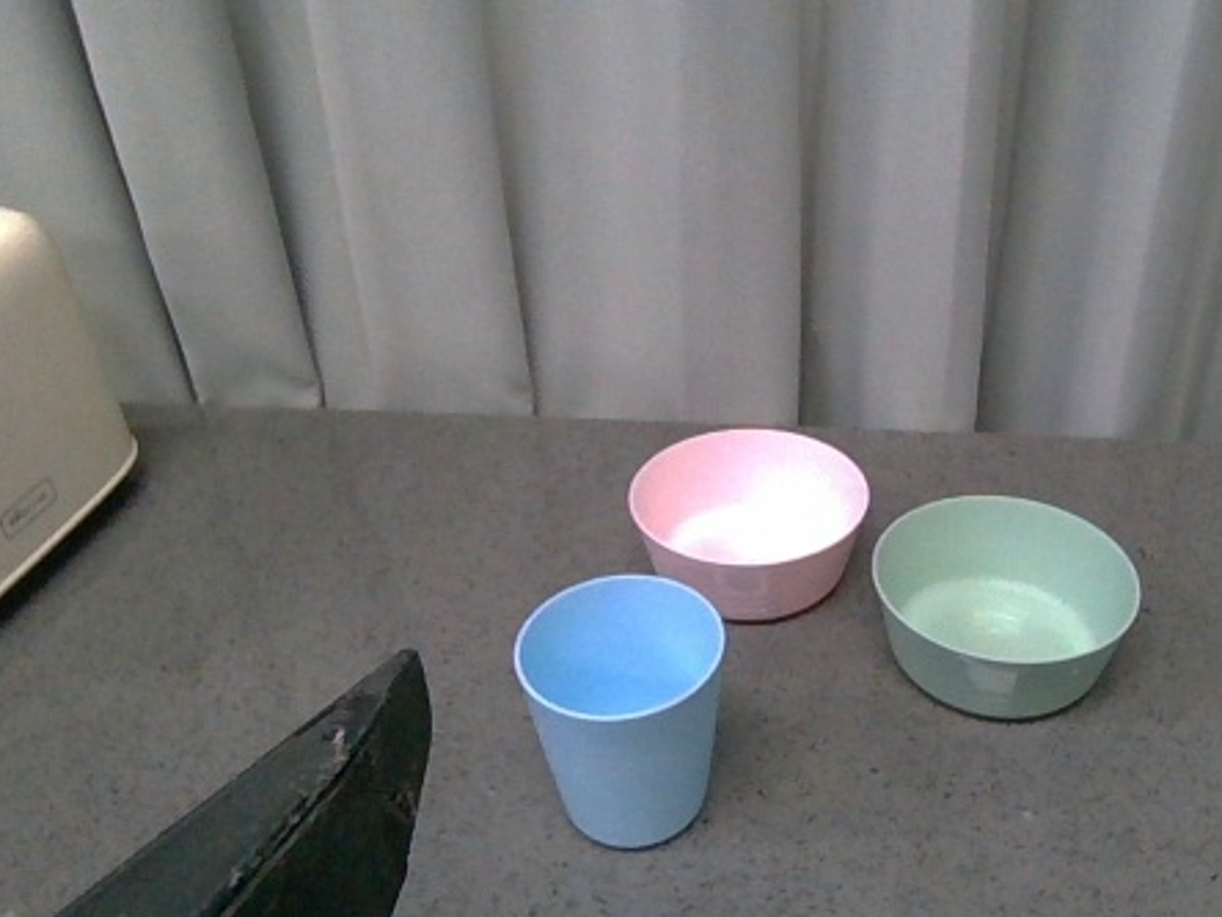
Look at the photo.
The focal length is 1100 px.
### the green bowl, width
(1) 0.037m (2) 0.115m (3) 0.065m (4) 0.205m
2

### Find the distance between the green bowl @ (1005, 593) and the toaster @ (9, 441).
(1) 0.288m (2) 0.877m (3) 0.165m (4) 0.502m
4

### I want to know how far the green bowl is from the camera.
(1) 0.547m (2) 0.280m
1

